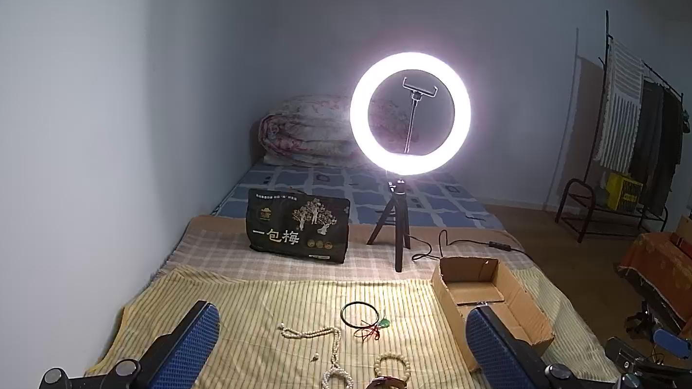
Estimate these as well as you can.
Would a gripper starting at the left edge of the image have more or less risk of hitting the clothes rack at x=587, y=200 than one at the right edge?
Less.
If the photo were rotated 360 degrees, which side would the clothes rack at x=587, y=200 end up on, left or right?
Right.
